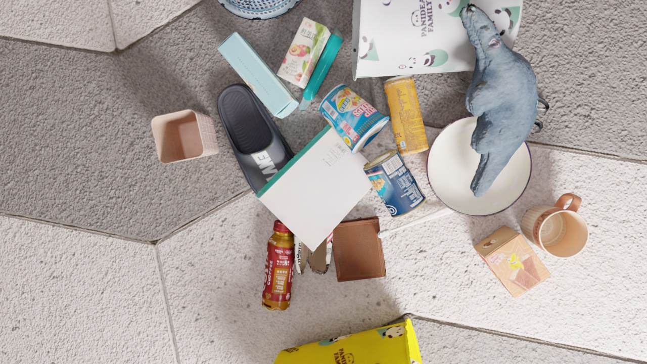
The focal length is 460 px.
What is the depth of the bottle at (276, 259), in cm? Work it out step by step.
Edge pixels: (281, 222), (272, 310)
Actual size ≈ 17.7 cm
Apparent size = √((281 - 272)² + (310 - 222)²) = 88 px
Depth = focal length × actual size / apparent size = 460 × 17.7 / 88 = 92.5 cm
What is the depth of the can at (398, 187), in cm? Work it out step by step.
Edge pixels: (378, 156), (410, 211)
Actual size ≈ 12.0 cm
Apparent size = √((410 - 378)² + (211 - 156)²) = 64 px
Depth = focal length × actual size / apparent size = 460 × 12.0 / 64 = 86.2 cm
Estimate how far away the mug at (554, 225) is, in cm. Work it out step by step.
Edge pixels: (520, 226), (587, 226)
Actual size ≈ 12.1 cm
Apparent size = 587 - 520 = 67 px
Depth = focal length × actual size / apparent size = 460 × 12.1 / 67 = 83.1 cm
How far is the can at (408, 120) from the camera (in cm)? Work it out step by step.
Edge pixels: (396, 76), (413, 154)
Actual size ≈ 15.0 cm
Apparent size = √((413 - 396)² + (154 - 76)²) = 80 px
Depth = focal length × actual size / apparent size = 460 × 15.0 / 80 = 86.2 cm
